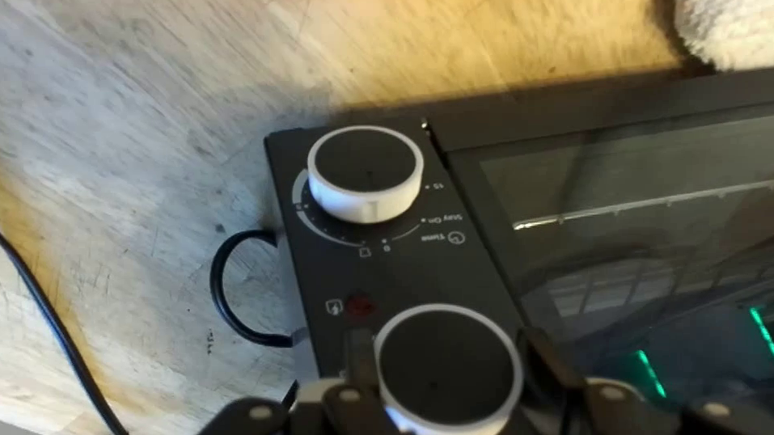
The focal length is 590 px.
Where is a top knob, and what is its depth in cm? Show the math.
Pixel: (364, 158)
Opposite edges: (308, 174), (420, 174)
Size in the image = 420 − 308 = 112 px
Actual size ≈ 4.1 cm
Distance from the camera = focal length × actual size ÷ size in the image = 590 × 4.1 ÷ 112 = 21.6 cm
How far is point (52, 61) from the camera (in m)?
0.238
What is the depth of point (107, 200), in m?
0.287
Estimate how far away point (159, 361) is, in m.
0.375
